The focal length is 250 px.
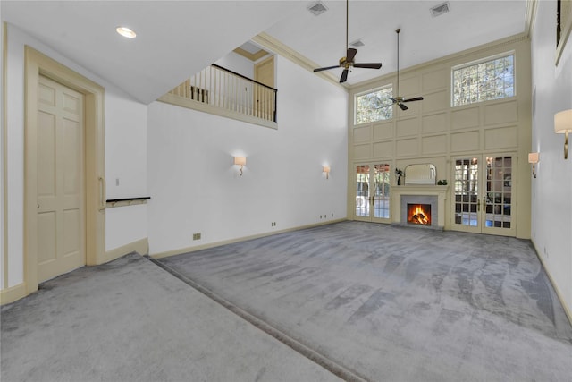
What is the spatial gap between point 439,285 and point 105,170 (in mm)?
4646

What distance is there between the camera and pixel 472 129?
694cm

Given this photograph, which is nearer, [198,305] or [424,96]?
[198,305]

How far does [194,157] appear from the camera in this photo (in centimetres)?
485

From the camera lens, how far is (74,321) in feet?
6.79

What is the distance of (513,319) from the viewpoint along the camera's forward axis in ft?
7.59

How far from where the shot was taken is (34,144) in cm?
254

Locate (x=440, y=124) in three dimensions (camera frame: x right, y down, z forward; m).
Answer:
(4.52, -1.94, 7.45)

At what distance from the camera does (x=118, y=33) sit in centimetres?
228

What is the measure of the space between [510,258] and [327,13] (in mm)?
5871

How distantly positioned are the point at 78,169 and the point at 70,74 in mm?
1161

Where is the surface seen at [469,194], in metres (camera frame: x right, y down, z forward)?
(5.08, 0.10, 7.02)

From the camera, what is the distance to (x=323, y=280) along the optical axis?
3.25m

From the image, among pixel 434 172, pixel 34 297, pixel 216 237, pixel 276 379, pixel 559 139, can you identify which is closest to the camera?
pixel 276 379

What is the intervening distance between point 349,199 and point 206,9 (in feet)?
26.4

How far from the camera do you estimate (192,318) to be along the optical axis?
2162mm

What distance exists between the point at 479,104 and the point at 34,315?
30.6 feet

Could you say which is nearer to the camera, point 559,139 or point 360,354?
point 360,354

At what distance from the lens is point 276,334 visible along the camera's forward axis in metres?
2.03

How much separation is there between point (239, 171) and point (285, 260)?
7.87 ft

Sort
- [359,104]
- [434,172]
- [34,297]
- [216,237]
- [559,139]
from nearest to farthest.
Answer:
[34,297]
[559,139]
[216,237]
[434,172]
[359,104]

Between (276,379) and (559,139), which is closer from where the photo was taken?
(276,379)

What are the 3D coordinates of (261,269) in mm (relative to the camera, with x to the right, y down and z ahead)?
(-357, 1143, 3689)
